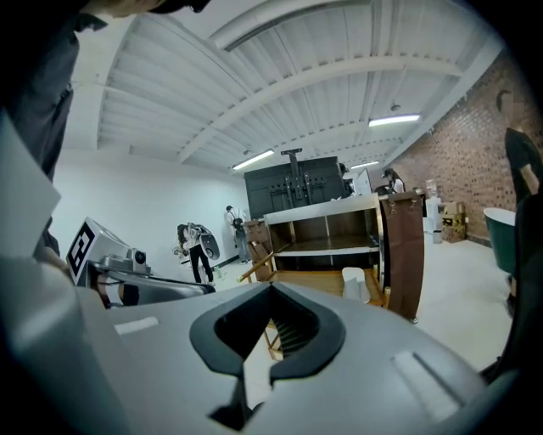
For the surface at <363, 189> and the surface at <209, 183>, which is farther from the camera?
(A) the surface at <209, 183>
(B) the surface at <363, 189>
(A)
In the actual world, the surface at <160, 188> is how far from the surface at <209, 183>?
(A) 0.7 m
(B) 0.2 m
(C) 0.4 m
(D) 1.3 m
(D)
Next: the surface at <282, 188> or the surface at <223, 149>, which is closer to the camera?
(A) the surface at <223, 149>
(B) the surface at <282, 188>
(B)
